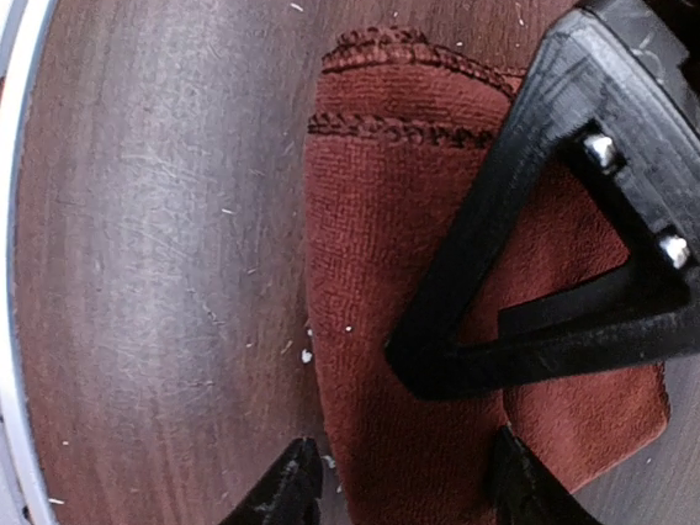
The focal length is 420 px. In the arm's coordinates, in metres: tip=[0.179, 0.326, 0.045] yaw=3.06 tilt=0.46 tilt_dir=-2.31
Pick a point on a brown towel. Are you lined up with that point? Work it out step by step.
Brown towel: pixel (407, 121)
Spot straight below the gripper: (407, 459)
Error right in the picture ≈ -0.002 m
Error up in the picture ≈ 0.077 m
Picture right, in the arm's axes = (cos(yaw), sin(yaw)) = (cos(3.06), sin(3.06)) = (-0.997, 0.082)
Picture up, in the arm's axes = (-sin(yaw), cos(yaw)) = (-0.082, -0.997)
Move = error right * picture right + error up * picture up = -0.002 * (-0.997, 0.082) + 0.077 * (-0.082, -0.997) = (-0.004, -0.077) m
Goal = tip + move = (0.179, 0.326) + (-0.004, -0.077) = (0.175, 0.249) m
Distance to move = sqrt((-0.004)^2 + (-0.077)^2) = 0.077 m
Lined up (within 0.02 m)? 0.077 >= 0.02, so no
